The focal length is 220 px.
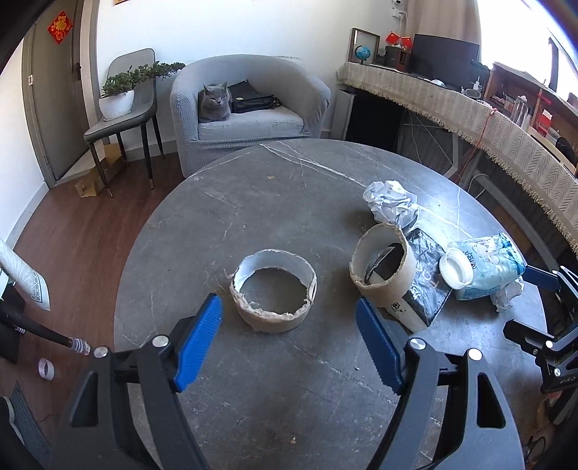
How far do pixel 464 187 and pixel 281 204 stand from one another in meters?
1.192

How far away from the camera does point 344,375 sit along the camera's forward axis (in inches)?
4.15

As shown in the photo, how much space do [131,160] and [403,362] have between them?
181.2 cm

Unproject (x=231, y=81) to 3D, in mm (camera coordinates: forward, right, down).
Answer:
(1056, -336, -947)

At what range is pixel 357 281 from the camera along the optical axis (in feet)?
0.419

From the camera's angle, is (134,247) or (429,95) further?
(429,95)

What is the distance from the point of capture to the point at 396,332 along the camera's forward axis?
7.8 centimetres

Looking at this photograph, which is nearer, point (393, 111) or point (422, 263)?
point (422, 263)

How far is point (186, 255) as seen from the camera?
153 millimetres

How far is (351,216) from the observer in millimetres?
202

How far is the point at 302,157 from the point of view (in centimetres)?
27.8

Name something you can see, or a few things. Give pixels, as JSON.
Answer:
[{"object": "torn cardboard ring", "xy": [274, 290]}]

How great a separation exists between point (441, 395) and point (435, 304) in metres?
0.065

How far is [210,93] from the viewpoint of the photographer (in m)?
0.707

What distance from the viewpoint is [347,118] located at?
1.302 metres

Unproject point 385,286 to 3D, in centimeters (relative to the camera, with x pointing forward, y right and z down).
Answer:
(11.2, 5.5, 2.6)

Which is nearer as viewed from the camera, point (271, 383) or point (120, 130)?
point (271, 383)

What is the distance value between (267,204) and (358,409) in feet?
0.580
